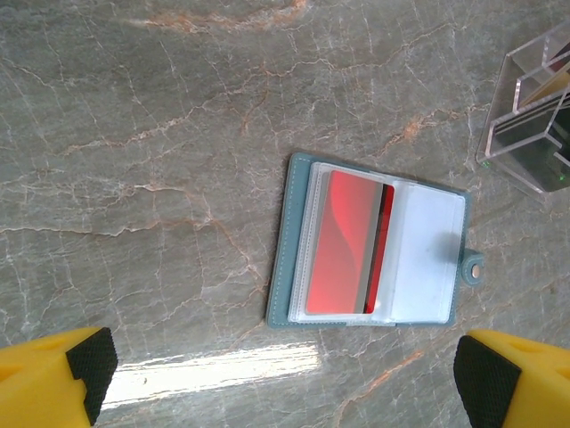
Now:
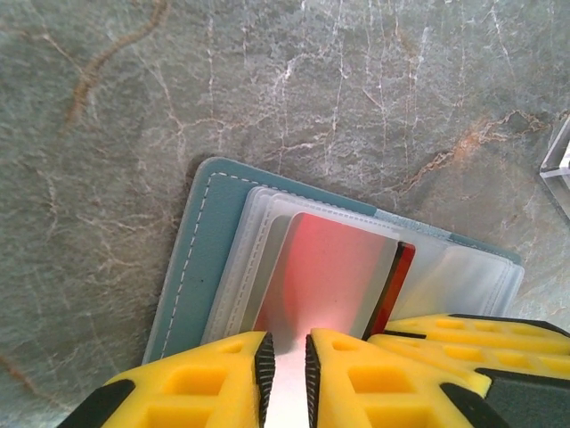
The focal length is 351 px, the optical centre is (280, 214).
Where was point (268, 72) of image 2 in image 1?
[305, 109]
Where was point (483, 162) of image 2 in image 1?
[424, 138]
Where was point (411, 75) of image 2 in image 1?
[369, 100]
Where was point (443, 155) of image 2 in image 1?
[398, 136]
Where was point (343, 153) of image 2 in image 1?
[343, 139]
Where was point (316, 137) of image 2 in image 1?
[329, 133]
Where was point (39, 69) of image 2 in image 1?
[231, 119]
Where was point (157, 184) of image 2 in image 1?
[269, 156]
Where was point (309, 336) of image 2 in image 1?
moved
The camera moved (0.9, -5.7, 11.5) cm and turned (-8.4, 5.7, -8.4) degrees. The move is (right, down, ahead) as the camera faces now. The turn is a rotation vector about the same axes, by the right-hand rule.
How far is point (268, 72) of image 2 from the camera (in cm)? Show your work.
Match in image 1: (305, 109)
Lens distortion: small
With the camera's turn undone = (305, 109) rotated by (8.4, -5.7, 8.4) degrees = (290, 53)
Parallax in x = 290 - 268 = 22 px
Pixels from centre = 290 - 280 = 10 px
Depth = (focal length * move right - pixels from centre * move ahead) / parallax = (351 * 0.9 - 10 * 11.5) / 22 = (315.9 - 115) / 22 = 200.9 / 22 = 9.1 cm
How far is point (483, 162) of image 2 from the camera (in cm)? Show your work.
Match in image 1: (424, 138)
Lens distortion: small
With the camera's turn undone = (424, 138) rotated by (8.4, -5.7, 8.4) degrees = (403, 106)
Parallax in x = 403 - 483 = -80 px
Pixels from centre = 403 - 280 = 123 px
Depth = (focal length * move right - pixels from centre * move ahead) / parallax = (351 * 0.9 - 123 * 11.5) / (-80) = (315.9 - 1414.5) / (-80) = -1098.6 / (-80) = 13.7 cm
